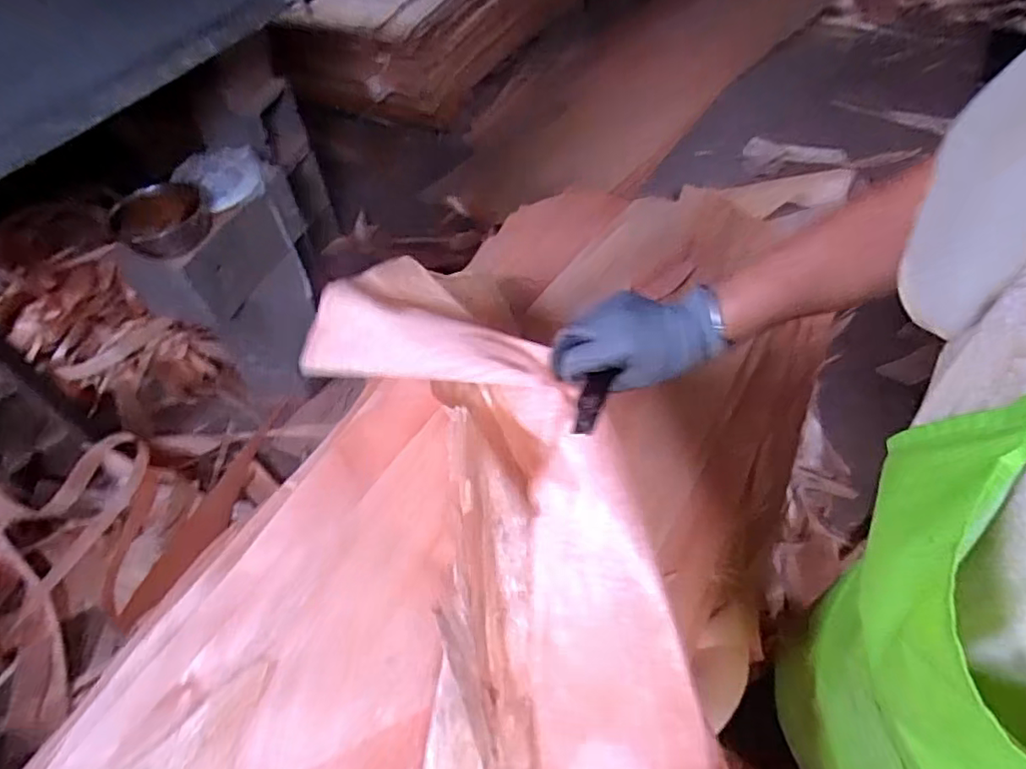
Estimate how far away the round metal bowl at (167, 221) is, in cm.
118.0
